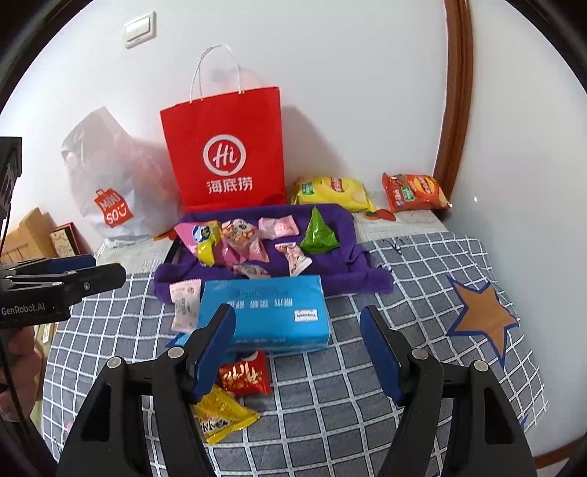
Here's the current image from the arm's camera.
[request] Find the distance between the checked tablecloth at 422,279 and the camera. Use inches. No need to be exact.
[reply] 14 inches
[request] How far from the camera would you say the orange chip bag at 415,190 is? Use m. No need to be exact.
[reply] 0.51 metres
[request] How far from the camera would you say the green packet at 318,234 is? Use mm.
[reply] 382 millimetres
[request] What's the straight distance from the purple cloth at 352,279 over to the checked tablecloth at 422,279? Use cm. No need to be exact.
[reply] 14 centimetres
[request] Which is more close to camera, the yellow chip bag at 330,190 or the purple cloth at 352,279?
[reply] the purple cloth
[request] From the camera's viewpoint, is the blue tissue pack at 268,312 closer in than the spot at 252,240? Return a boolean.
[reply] true
